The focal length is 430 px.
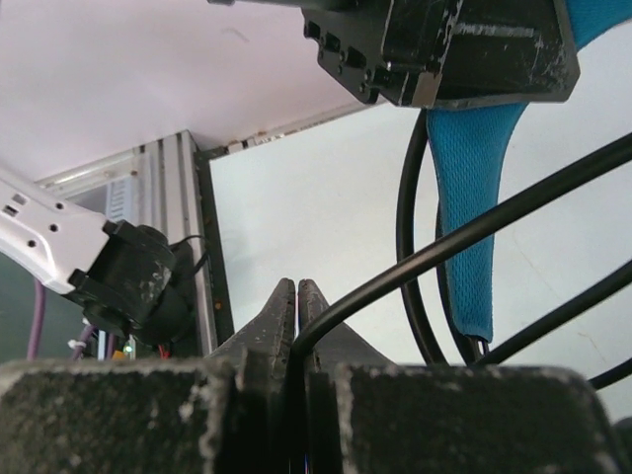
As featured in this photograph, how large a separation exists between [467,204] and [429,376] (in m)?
0.128

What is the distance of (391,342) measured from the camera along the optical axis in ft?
1.327

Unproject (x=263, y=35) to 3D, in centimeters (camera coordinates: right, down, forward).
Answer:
(-7.0, -26.4, 55.2)

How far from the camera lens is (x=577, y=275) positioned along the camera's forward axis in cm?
40.8

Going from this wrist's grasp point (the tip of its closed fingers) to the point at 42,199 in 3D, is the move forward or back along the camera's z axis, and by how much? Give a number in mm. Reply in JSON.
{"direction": "forward", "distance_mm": 161}

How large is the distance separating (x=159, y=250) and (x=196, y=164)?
27.9 centimetres

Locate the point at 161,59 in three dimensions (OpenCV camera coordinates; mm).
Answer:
(-202, -231, 543)

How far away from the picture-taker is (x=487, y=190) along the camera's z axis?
15.4 cm

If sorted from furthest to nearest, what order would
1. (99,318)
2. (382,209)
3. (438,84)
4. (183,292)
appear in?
1. (382,209)
2. (183,292)
3. (99,318)
4. (438,84)

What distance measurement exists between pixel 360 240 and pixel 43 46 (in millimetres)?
444

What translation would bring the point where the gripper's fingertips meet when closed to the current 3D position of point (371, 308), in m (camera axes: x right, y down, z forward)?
(0.062, 0.053, 0.277)

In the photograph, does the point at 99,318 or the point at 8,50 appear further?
the point at 8,50

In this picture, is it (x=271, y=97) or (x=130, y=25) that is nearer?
(x=130, y=25)

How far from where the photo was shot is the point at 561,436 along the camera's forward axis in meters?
0.031

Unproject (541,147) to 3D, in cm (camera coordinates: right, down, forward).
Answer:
(25.9, -10.3, 49.7)

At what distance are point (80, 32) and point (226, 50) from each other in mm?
175

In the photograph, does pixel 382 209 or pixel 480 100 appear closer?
pixel 480 100

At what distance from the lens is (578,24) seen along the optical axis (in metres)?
0.149

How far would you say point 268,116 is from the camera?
65.3cm

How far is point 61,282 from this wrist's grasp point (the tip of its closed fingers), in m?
0.245

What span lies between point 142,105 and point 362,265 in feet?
1.270

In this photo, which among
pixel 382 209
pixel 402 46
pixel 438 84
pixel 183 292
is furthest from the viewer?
pixel 382 209

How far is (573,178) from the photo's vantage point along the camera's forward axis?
8.0cm

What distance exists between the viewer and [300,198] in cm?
52.3

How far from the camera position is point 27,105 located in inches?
21.42

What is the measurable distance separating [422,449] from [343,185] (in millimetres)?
498

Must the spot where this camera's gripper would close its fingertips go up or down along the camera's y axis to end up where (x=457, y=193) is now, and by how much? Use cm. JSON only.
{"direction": "up", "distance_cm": 3.4}
